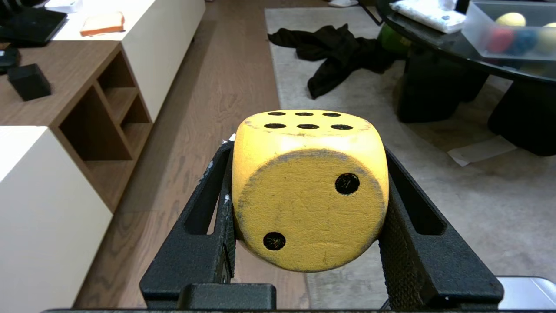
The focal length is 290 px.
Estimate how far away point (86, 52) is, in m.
0.688
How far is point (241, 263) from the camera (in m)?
0.737
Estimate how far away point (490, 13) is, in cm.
72.3
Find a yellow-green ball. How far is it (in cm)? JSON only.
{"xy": [512, 18], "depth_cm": 67.6}
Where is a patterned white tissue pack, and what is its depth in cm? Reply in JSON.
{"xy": [429, 15], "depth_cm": 76.9}
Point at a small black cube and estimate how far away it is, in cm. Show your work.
Location: (29, 83)
Endpoints: (24, 66), (33, 98)
Span in the image = sqrt((33 - 24)^2 + (98 - 66)^2) = 33 px
True span ≈ 6.1 cm
Distance = focal length * true span / span in the image = 290 * 6.1 / 33 = 53.6 cm
